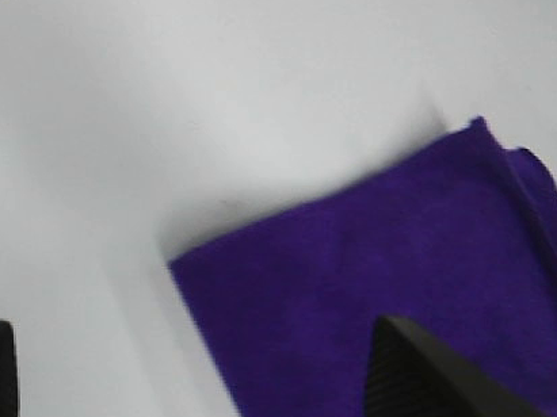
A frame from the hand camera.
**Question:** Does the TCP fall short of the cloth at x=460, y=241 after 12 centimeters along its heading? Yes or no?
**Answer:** Yes.

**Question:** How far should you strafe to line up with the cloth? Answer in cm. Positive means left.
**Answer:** -13.0

